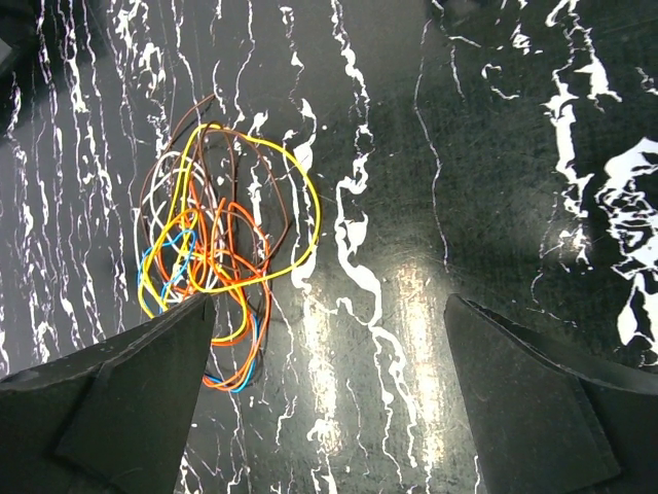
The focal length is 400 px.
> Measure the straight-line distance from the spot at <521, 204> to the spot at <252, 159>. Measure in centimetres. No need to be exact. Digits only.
18
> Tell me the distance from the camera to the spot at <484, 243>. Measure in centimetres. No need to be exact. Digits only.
20
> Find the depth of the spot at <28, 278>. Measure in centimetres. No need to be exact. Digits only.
51
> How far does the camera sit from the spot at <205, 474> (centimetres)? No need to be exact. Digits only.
33
